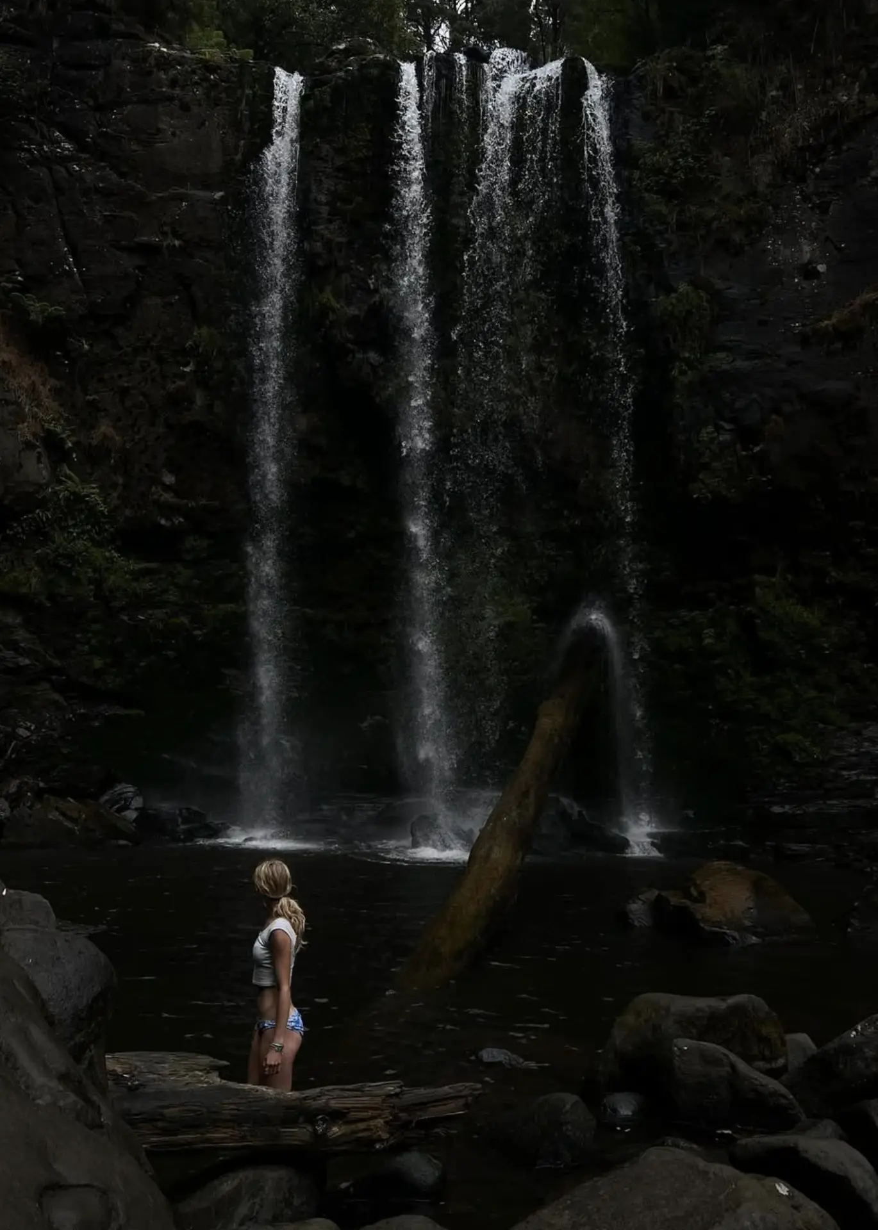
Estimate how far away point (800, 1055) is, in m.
7.375
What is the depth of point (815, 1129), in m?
6.141
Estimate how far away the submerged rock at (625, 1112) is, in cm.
665.2
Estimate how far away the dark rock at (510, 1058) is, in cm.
739.8
